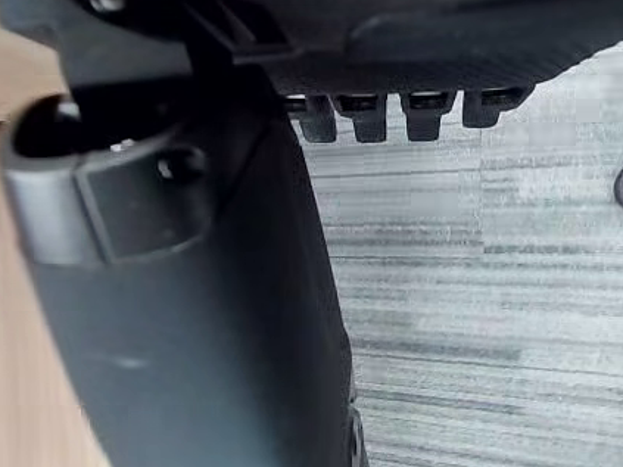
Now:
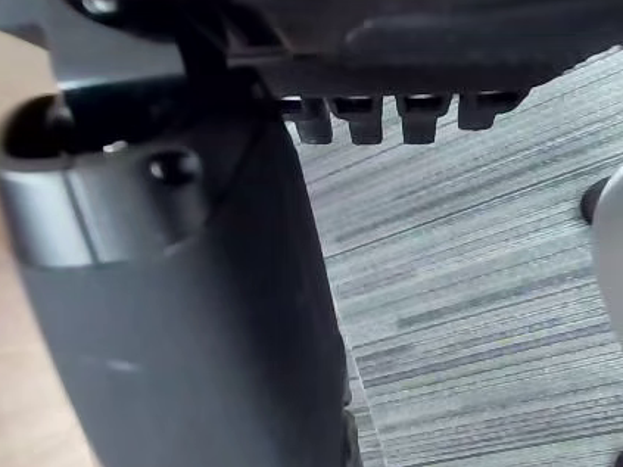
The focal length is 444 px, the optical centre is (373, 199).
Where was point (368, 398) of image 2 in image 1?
hidden
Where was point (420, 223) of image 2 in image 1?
hidden
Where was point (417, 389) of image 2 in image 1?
hidden
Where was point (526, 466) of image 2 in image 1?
out of view
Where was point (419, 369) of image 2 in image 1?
hidden
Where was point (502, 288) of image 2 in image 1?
hidden
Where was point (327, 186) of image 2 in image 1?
hidden
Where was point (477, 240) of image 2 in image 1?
hidden
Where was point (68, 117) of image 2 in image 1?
on the gripper
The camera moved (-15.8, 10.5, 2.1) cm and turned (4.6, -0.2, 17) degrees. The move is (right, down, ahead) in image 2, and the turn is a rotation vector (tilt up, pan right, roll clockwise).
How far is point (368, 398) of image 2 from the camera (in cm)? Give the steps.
In image 1: hidden, so can't triangulate
Depth ≈ 60.2 cm
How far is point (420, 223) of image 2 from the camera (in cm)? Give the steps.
In image 1: hidden, so can't triangulate
Depth ≈ 57.7 cm
